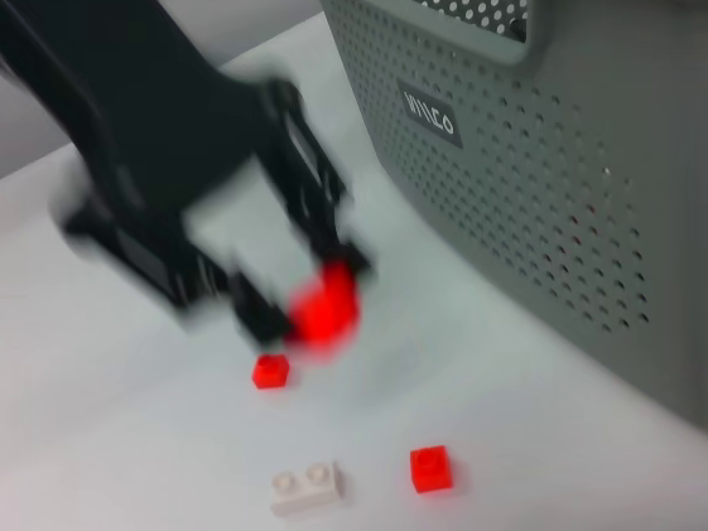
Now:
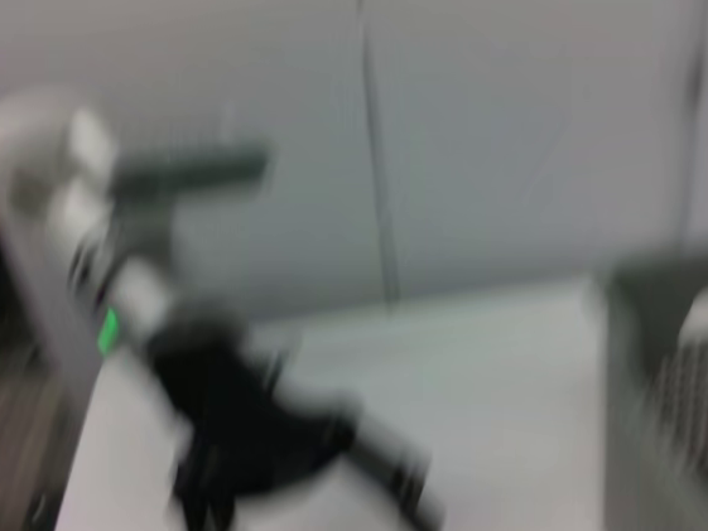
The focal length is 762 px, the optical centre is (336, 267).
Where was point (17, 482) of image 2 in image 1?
out of view
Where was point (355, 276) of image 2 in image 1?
hidden
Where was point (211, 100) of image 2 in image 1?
out of view
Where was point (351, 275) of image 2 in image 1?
hidden
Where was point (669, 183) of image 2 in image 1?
out of view
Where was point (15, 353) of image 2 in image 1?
out of view
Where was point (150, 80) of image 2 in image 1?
out of view
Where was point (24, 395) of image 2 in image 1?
out of view
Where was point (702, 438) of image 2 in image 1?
out of view
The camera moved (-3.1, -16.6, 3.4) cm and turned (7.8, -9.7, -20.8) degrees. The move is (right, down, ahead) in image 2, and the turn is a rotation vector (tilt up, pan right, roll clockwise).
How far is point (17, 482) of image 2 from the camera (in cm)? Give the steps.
In image 1: out of view, so can't triangulate
Estimated depth ≈ 171.5 cm
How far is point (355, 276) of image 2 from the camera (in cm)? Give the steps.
In image 1: hidden, so can't triangulate
Estimated depth ≈ 80.8 cm
